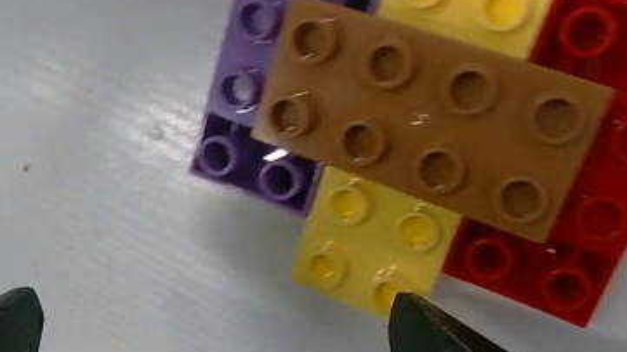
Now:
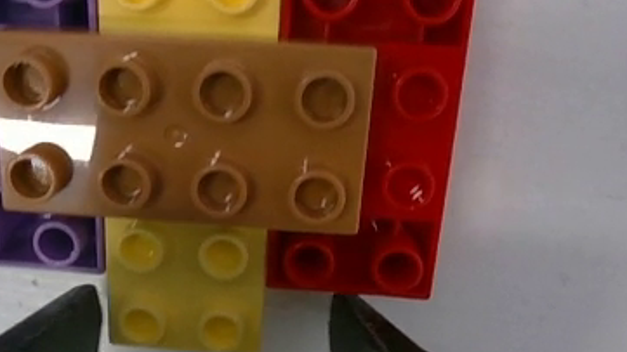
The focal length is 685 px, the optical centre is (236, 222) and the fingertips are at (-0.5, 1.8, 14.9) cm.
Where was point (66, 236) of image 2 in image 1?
[289, 176]
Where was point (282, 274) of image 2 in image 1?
[459, 263]
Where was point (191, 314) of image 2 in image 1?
[369, 274]
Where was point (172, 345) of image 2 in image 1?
[342, 297]
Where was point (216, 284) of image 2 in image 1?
[399, 253]
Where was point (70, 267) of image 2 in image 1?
[279, 204]
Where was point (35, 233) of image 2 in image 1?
[265, 166]
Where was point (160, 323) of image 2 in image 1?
[339, 273]
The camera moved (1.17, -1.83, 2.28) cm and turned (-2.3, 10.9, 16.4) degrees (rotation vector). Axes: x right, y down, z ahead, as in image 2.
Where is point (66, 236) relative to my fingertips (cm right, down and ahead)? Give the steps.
Match in image 1: (289, 176)
Lens distortion: small
Without the rotation = (289, 176) rotated by (2.3, -10.9, -16.4) degrees = (141, 154)
Disparity in y = 154 − 236 = -82 px
Pixels from centre = 154 − 222 = -68 px
Depth = (focal length × move down − pixels from centre × move ahead) / disparity = (685 × (-1.83) − (-68) × 2.28) / (-82) = (-1253.55 − (-155.04)) / (-82) = -1098.51 / (-82) = 13.4 cm
Right of the camera = (x − centre x) × depth / focal length = (66 − 236) × 13.4 / 685 = -3.3 cm
Down from the camera = (y − centre y) × depth / focal length = (236 − 222) × 13.4 / 685 = 0.3 cm
Offset = (right, down, depth) − fingertips = (-3.3, 0.3, 13.4) − (-0.5, 1.8, 14.9) = (-2.8, -1.5, -1.5) cm
Between the fingers? no
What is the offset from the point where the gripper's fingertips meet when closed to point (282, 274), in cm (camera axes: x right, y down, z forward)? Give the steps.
Match in image 1: (459, 263)
Lens distortion: small
Without the rotation = (459, 263) rotated by (2.3, -10.9, -16.4) degrees = (322, 191)
Disparity in y = 191 − 274 = -83 px
Pixels from centre = 191 − 222 = -31 px
Depth = (focal length × move down − pixels from centre × move ahead) / disparity = (685 × (-1.83) − (-31) × 2.28) / (-83) = (-1253.55 − (-70.68)) / (-83) = -1182.87 / (-83) = 14.3 cm
Right of the camera = (x − centre x) × depth / focal length = (282 − 236) × 14.3 / 685 = 1.0 cm
Down from the camera = (y − centre y) × depth / focal length = (274 − 222) × 14.3 / 685 = 1.1 cm
Offset = (right, down, depth) − fingertips = (1.0, 1.1, 14.3) − (-0.5, 1.8, 14.9) = (1.5, -0.7, -0.6) cm
Between the fingers? maybe
